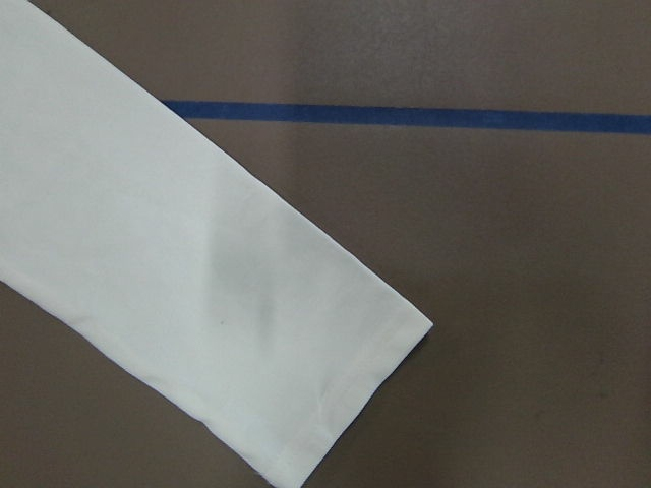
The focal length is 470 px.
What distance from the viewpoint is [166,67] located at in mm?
269

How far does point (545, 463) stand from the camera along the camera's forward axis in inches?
9.20

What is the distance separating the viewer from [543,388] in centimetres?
23.7

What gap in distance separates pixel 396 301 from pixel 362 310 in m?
0.02

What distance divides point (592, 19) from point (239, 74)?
19.2cm

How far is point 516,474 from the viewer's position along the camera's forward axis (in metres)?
0.23

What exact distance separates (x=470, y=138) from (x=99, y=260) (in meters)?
0.21

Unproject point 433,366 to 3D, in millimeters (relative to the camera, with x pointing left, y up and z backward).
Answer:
(-55, -64, -242)

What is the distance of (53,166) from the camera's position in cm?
27.0

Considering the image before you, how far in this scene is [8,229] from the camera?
0.885ft

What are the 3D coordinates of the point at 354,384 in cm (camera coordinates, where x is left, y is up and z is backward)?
(-1.4, -7.4, -24.5)

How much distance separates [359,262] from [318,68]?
0.360ft

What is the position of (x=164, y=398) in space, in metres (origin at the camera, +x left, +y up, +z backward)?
(0.088, -0.084, -0.254)

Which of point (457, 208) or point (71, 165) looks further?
point (71, 165)

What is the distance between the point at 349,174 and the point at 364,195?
14mm

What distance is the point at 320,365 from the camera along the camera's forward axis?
0.812 ft

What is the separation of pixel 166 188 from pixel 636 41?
10.37 inches

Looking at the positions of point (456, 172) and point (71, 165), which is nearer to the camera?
point (456, 172)

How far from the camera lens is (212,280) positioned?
25.6 cm

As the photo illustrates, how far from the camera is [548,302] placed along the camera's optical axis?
9.43 inches
